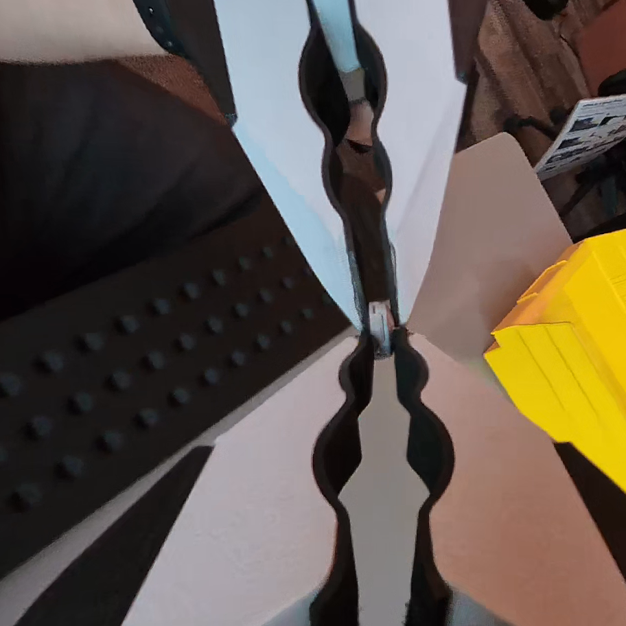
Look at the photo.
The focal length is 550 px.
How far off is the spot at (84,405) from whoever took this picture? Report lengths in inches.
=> Roughly 11.4 in
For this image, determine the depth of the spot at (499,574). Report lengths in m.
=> Roughly 0.066 m
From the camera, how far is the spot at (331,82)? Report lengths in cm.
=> Roughly 19.2 cm
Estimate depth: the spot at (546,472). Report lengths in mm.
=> Roughly 82 mm
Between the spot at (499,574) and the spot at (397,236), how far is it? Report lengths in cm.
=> Roughly 9.4 cm
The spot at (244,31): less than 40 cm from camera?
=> Yes
